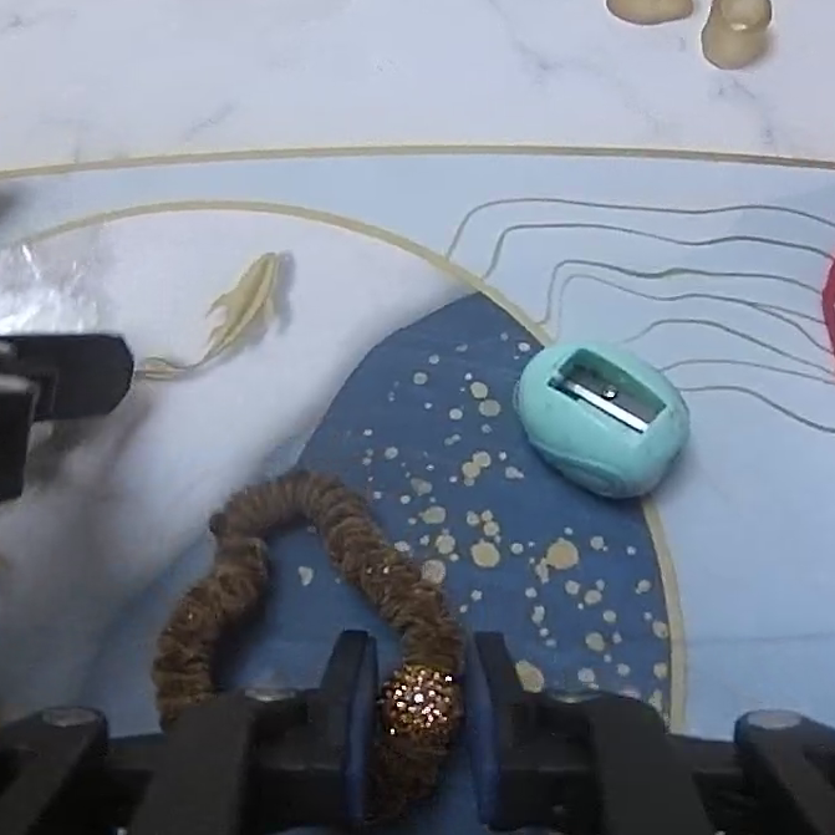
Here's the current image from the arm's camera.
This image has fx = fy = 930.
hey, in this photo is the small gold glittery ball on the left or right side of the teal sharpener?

left

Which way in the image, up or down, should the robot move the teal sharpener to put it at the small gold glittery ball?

down

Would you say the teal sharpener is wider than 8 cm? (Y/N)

N

